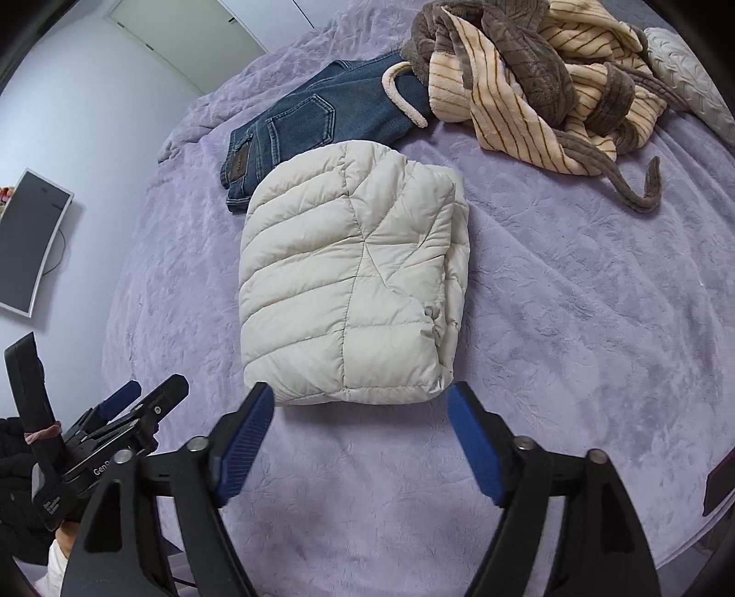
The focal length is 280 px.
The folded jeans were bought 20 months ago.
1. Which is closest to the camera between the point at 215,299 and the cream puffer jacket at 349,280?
The cream puffer jacket at 349,280
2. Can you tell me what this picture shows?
A gripper with two dark fingers is positioned near a folded quilted garment, with jeans and a striped bundle of fabric lying behind it.
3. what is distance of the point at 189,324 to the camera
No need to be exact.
Roughly 446 mm
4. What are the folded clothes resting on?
They are resting on a soft, textured lavender bedspread.
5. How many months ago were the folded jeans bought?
The folded jeans were bought 20 months ago.
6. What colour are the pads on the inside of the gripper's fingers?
Dark blue
